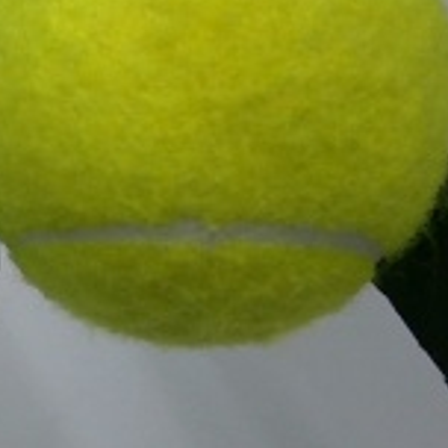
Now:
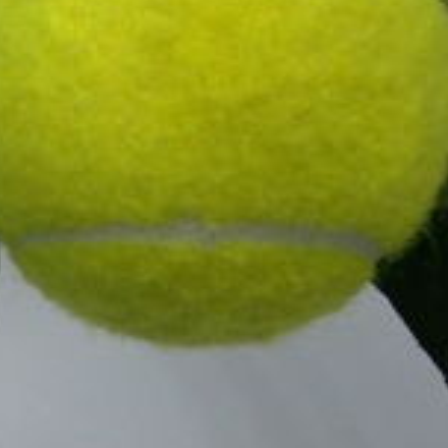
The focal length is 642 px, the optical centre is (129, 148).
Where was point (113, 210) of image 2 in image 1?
moved
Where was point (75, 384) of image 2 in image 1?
hidden
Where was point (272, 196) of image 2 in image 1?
moved
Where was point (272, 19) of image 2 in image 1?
moved
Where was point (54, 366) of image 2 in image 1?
hidden
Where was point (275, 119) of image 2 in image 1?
moved
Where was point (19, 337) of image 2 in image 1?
hidden
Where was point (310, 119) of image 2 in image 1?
moved
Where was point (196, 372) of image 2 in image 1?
hidden
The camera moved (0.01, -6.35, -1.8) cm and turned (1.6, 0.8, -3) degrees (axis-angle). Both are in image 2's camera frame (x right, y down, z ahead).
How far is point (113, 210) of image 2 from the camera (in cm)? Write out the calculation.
In image 1: it moved, so can't triangulate
Depth ≈ 6.2 cm
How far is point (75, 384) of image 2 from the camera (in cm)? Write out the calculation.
In image 1: hidden, so can't triangulate
Depth ≈ 28.0 cm
